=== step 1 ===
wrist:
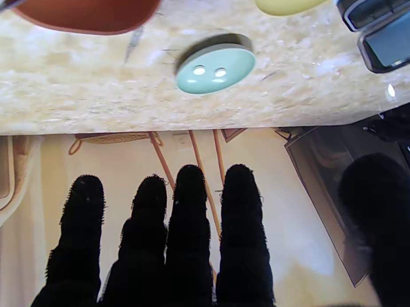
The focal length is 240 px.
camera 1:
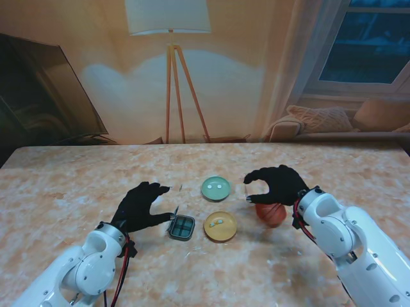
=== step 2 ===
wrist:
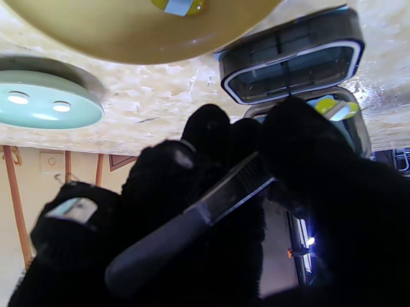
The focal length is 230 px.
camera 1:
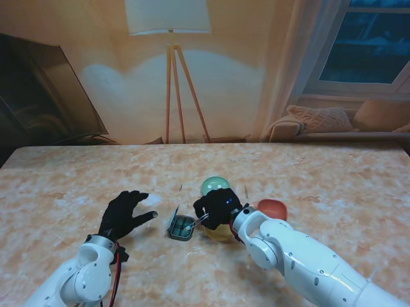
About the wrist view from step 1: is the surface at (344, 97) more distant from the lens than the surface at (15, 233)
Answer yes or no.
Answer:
yes
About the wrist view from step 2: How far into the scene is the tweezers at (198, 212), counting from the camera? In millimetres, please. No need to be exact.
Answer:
75mm
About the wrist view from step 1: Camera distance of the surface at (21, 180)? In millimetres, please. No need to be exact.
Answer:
350mm
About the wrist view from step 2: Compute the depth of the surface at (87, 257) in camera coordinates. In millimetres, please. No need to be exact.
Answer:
58mm
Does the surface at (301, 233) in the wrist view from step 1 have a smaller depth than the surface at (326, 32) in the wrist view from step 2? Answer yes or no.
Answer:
no
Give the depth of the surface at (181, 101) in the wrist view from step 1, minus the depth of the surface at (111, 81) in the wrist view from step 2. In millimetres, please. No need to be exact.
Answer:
231mm
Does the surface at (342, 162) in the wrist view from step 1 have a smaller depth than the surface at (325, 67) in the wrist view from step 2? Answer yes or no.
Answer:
no
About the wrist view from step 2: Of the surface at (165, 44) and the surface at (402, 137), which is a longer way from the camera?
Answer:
the surface at (402, 137)
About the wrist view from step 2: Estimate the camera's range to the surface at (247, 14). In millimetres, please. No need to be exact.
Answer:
97mm
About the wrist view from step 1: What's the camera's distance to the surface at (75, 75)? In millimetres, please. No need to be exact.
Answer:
265mm
